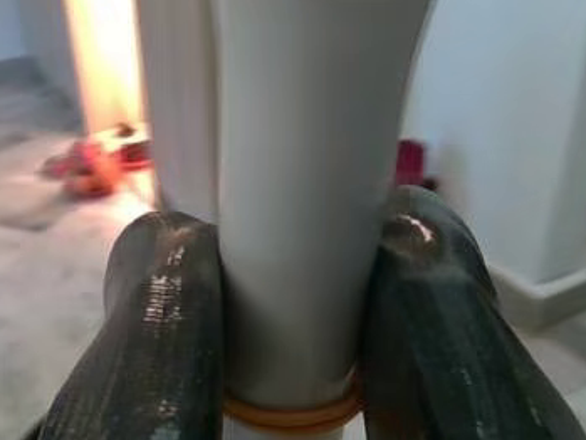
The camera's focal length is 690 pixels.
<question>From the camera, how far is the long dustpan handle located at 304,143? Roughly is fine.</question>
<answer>Its depth is about 3 in.</answer>
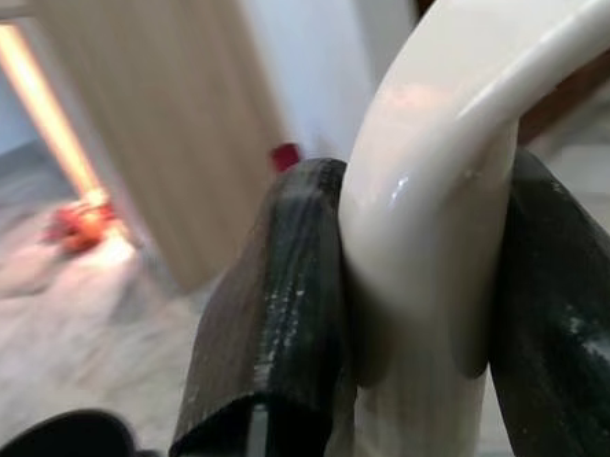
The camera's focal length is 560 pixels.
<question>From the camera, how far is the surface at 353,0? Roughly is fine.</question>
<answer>Its depth is about 39 in.</answer>
